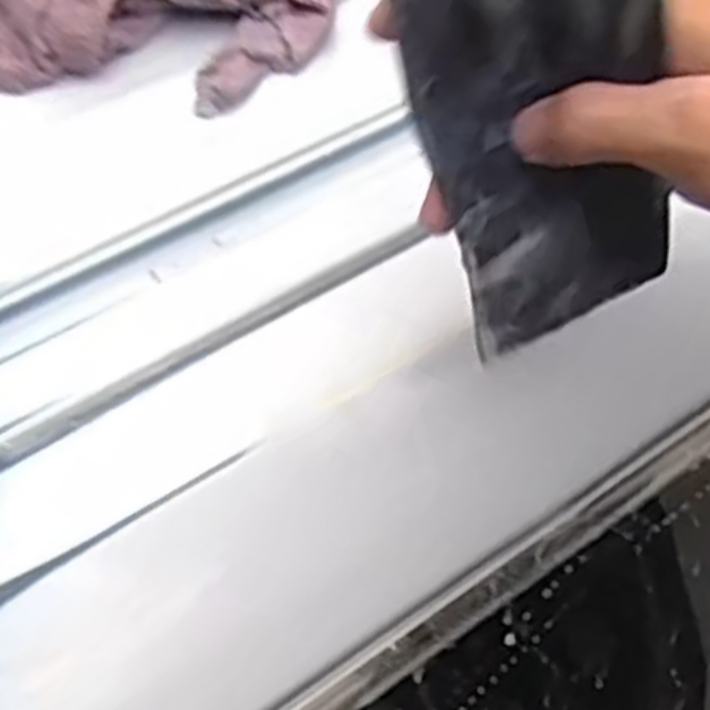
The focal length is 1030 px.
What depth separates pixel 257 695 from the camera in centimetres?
35.6

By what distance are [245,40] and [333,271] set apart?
5.31 inches

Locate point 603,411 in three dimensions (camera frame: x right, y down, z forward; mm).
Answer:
(100, 23, 407)

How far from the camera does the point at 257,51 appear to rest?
0.47 metres

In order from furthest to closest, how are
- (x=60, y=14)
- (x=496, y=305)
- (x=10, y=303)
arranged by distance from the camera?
(x=60, y=14) > (x=10, y=303) > (x=496, y=305)

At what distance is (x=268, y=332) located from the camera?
39.0 centimetres

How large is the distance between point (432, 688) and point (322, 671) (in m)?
0.06

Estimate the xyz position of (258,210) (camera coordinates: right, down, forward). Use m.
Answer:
(-0.040, -0.060, 0.437)

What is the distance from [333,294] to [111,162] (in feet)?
0.41

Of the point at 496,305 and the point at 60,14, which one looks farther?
the point at 60,14

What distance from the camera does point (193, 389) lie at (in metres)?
0.38

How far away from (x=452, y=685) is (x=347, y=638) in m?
0.07

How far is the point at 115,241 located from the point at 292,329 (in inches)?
3.61

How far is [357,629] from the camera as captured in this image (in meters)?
0.37

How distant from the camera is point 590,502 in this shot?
1.350ft

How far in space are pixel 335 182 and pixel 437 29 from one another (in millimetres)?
150

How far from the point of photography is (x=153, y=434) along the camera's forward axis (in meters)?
0.37

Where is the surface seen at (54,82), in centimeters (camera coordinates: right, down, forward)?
(-13.4, -12.1, 47.3)

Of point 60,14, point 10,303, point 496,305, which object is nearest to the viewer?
point 496,305

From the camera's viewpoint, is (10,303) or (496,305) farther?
(10,303)

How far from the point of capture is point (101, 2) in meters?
0.46

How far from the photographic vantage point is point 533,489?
0.40 metres
